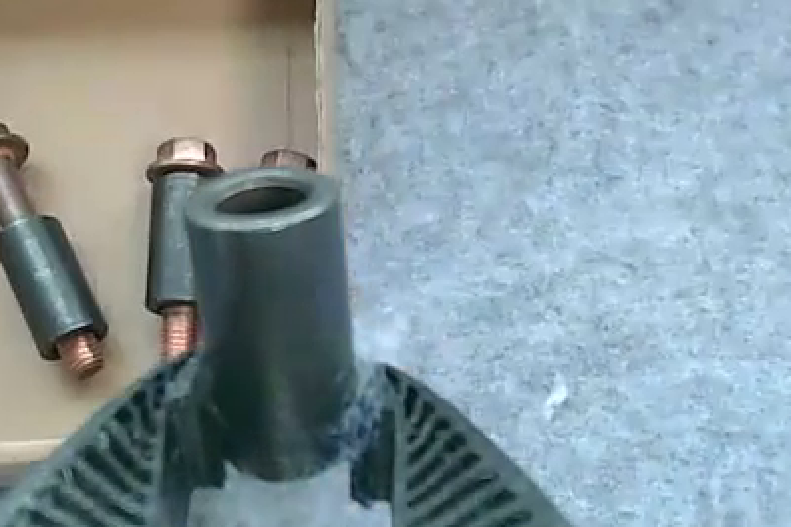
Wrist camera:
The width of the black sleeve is eighteen millimetres.
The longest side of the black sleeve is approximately thirty-nine millimetres.
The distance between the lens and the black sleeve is one hundred one millimetres.
